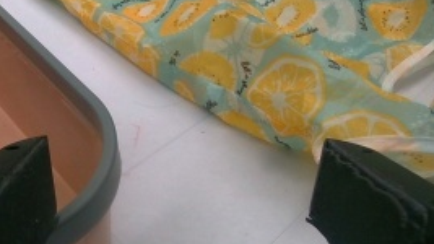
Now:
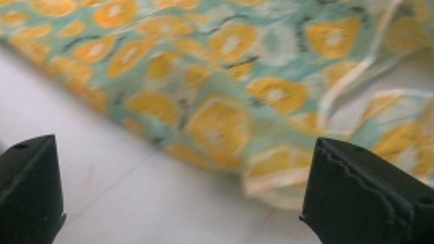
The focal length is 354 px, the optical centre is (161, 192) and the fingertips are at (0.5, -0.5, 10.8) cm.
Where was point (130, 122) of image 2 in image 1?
[182, 85]
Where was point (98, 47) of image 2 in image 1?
[149, 8]
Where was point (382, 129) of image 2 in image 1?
out of view
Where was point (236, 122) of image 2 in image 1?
[308, 84]
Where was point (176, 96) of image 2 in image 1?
[238, 58]
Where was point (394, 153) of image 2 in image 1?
out of view
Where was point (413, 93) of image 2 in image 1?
out of view
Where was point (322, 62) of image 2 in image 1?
[383, 43]
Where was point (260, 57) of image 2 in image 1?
[320, 30]
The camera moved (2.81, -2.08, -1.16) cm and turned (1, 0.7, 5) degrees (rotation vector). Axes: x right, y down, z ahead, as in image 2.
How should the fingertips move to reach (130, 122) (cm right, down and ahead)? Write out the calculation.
In image 1: (182, 85)
Lens distortion: small
Without the rotation = (182, 85) rotated by (-1, -0.7, -5) degrees = (168, 91)
Disparity in x = 168 − 130 = 38 px
Pixels from centre = 168 − 161 = 7 px
Depth = (focal length × move right − pixels from centre × move ahead) / disparity = (354 × 2.81 − 7 × (-1.16)) / 38 = (994.74 − (-8.12)) / 38 = 1002.86 / 38 = 26.4 cm
Right of the camera = (x − centre x) × depth / focal length = (130 − 161) × 26.4 / 354 = -2.3 cm
Down from the camera = (y − centre y) × depth / focal length = (122 − 192) × 26.4 / 354 = -5.2 cm
Offset = (right, down, depth) − fingertips = (-2.3, -5.2, 26.4) − (0.5, -0.5, 10.8) = (-2.8, -4.7, 15.6) cm
Would the fingertips close on that exact spot? no
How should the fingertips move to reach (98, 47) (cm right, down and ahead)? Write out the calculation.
In image 1: (149, 8)
Lens distortion: small
Without the rotation = (149, 8) rotated by (-1, -0.7, -5) degrees = (129, 18)
Disparity in x = 129 − 98 = 31 px
Pixels from centre = 129 − 161 = -32 px
Depth = (focal length × move right − pixels from centre × move ahead) / disparity = (354 × 2.81 − (-32) × (-1.16)) / 31 = (994.74 − 37.12) / 31 = 957.62 / 31 = 30.9 cm
Right of the camera = (x − centre x) × depth / focal length = (98 − 161) × 30.9 / 354 = -5.5 cm
Down from the camera = (y − centre y) × depth / focal length = (47 − 192) × 30.9 / 354 = -12.7 cm
Offset = (right, down, depth) − fingertips = (-5.5, -12.7, 30.9) − (0.5, -0.5, 10.8) = (-6.0, -12.2, 20.1) cm
Would the fingertips close on that exact spot? no
